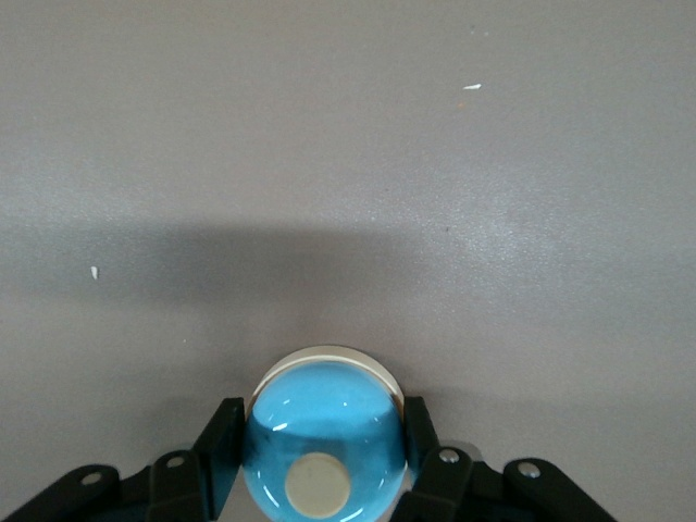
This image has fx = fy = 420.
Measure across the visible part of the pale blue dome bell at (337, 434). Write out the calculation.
True size: about 5.1 cm
Opposite edges: (245, 434), (402, 434)
Size in the image = 402 - 245 = 157 px
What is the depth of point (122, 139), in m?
0.164
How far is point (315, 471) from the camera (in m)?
0.121
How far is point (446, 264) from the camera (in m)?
0.161
